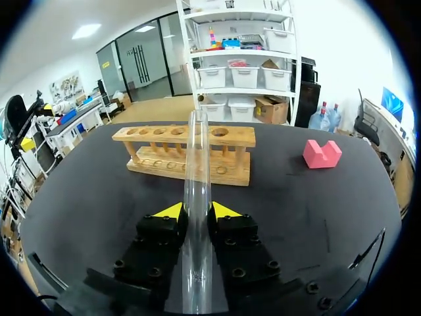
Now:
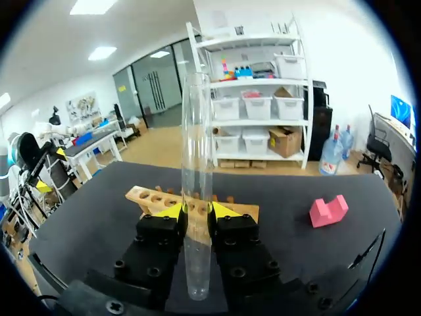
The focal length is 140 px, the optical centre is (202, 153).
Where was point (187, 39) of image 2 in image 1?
[175, 12]
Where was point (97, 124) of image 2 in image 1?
[81, 102]
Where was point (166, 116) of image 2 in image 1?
[150, 90]
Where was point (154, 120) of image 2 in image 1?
[139, 94]
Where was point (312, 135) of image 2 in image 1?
[299, 108]
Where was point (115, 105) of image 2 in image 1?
[99, 81]
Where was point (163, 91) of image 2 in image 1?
[148, 65]
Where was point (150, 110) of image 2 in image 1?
[135, 85]
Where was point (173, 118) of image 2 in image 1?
[157, 91]
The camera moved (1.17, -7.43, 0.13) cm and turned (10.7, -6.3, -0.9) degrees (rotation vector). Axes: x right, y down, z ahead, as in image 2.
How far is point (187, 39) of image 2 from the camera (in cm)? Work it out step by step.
In image 1: (175, 12)
Lens distortion: too large to triangulate
Depth ~ 243.8 cm
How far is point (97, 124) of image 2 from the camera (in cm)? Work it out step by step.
In image 1: (81, 102)
Lens distortion: too large to triangulate
Depth ~ 314.2 cm
